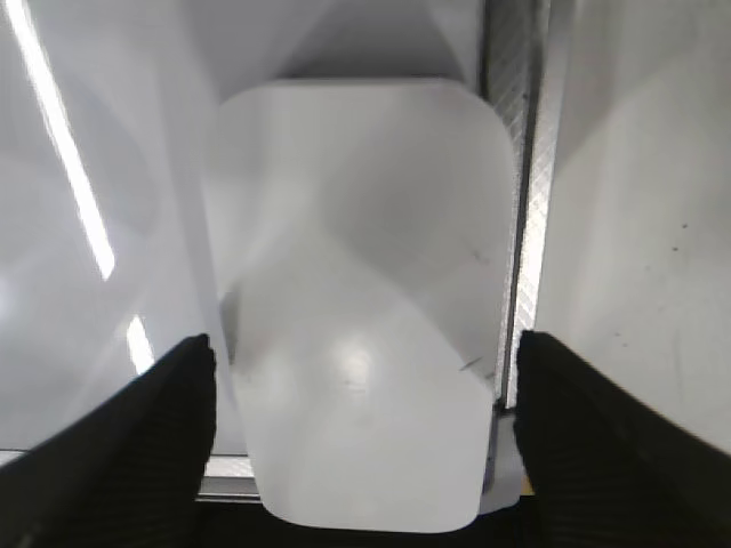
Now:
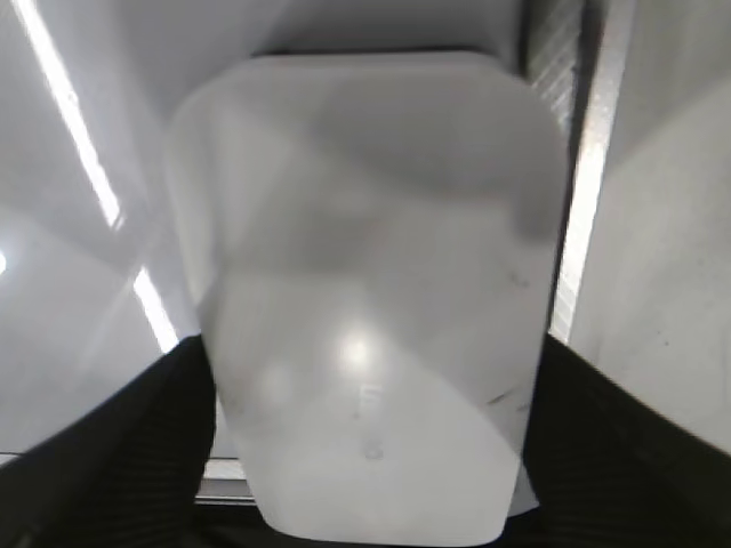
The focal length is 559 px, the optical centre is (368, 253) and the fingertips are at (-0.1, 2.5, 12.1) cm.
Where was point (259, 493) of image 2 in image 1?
[260, 475]
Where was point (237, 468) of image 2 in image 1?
[237, 466]
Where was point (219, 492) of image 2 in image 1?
[221, 490]
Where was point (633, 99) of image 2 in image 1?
[573, 119]
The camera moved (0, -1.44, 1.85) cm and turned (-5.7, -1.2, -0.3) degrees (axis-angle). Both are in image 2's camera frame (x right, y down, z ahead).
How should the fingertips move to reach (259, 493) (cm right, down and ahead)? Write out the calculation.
Same point in image 1: (260, 475)
Lens distortion: small
With the camera's turn undone = (260, 475) rotated by (5.7, 1.2, 0.3) degrees = (275, 412)
Shift in y = 412 - 493 = -81 px
Pixels from centre = 412 - 253 = 159 px
Depth = (focal length * move down - pixels from centre * move ahead) / shift = (559 * (-1.44) - 159 * 1.85) / (-81) = (-804.96 - 294.15) / (-81) = -1099.11 / (-81) = 13.6 cm
Right of the camera = (x - centre x) * depth / focal length = (259 - 368) * 13.6 / 559 = -2.7 cm
Down from the camera = (y - centre y) * depth / focal length = (493 - 253) * 13.6 / 559 = 5.8 cm
Offset = (right, down, depth) - fingertips = (-2.7, 5.8, 13.6) - (-0.1, 2.5, 12.1) = (-2.6, 3.3, 1.5) cm
Would the fingertips close on that exact spot? no
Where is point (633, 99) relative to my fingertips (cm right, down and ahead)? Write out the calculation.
Same point in image 1: (573, 119)
Lens distortion: small
With the camera's turn undone = (573, 119) rotated by (5.7, 1.2, 0.3) degrees = (594, 58)
Shift in y = 58 - 99 = -41 px
Pixels from centre = 58 - 253 = -195 px
Depth = (focal length * move down - pixels from centre * move ahead) / shift = (559 * (-1.44) - (-195) * 1.85) / (-41) = (-804.96 - (-360.75)) / (-41) = -444.21 / (-41) = 10.8 cm
Right of the camera = (x - centre x) * depth / focal length = (633 - 368) * 10.8 / 559 = 5.1 cm
Down from the camera = (y - centre y) * depth / focal length = (99 - 253) * 10.8 / 559 = -3.0 cm
Offset = (right, down, depth) - fingertips = (5.1, -3.0, 10.8) - (-0.1, 2.5, 12.1) = (5.2, -5.5, -1.3) cm
Would the fingertips close on that exact spot? no
